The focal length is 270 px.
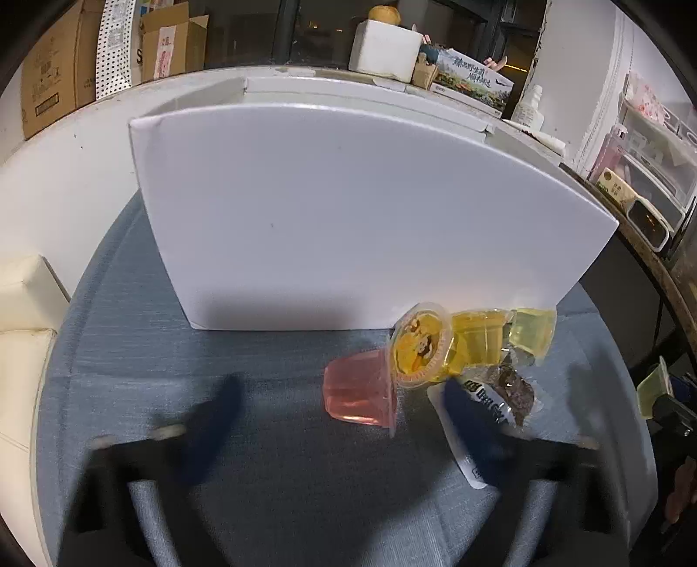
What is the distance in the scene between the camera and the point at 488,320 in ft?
0.471

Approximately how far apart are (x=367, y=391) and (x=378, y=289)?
1.96 inches

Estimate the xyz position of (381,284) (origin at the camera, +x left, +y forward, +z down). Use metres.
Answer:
(-0.018, 0.129, -0.008)

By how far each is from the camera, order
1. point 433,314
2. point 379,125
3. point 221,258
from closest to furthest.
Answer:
point 379,125 < point 221,258 < point 433,314

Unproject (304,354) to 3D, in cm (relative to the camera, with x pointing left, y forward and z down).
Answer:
(2.2, 14.6, 3.0)

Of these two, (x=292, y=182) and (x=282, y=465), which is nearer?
(x=292, y=182)

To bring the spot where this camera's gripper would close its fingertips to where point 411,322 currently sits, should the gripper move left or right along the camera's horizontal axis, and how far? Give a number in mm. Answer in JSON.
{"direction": "right", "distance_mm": 37}

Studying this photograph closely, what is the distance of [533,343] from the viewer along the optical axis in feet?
0.523

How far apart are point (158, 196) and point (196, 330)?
0.289 feet

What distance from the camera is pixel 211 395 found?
12.0cm

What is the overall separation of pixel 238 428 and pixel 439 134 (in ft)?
0.489

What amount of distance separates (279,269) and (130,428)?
11.7 cm

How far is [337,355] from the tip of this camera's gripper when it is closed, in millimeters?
20

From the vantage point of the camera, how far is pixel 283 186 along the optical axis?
3.29 inches

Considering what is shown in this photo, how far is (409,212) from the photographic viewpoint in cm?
9.8

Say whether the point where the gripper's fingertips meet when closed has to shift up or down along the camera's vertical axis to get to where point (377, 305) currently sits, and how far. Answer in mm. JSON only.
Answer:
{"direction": "up", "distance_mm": 32}

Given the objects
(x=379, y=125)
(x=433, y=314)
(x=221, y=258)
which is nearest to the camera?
(x=379, y=125)

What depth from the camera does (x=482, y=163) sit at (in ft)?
0.265

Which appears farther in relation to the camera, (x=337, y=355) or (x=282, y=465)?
(x=337, y=355)

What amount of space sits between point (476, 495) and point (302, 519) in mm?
92

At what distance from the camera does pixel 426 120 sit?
23.5 cm

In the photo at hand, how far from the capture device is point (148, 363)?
0.396 feet

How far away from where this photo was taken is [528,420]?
0.447ft

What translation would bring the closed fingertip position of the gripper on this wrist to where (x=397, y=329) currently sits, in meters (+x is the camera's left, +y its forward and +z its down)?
(-0.032, 0.023, -0.018)

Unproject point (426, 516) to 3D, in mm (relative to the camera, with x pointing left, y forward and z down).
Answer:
(-41, 96, 106)

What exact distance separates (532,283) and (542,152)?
54.3 cm

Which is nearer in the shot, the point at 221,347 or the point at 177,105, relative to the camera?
the point at 177,105
